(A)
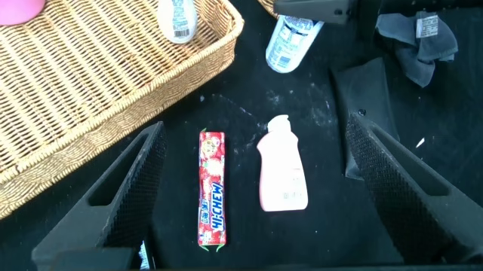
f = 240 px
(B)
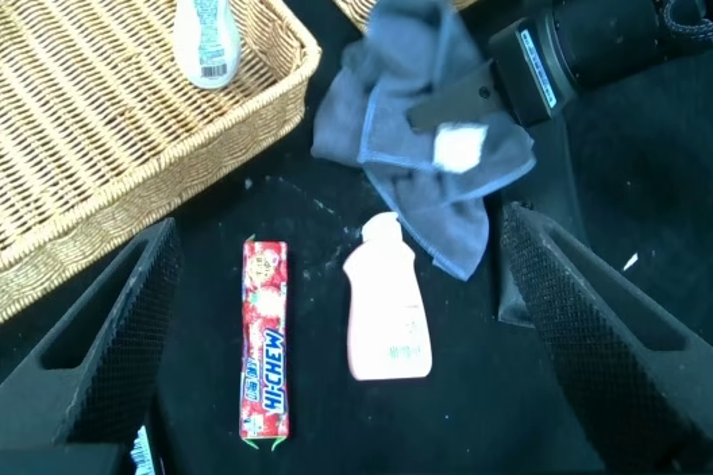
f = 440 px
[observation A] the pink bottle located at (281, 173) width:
5 centimeters
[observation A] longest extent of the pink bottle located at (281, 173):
11 centimeters
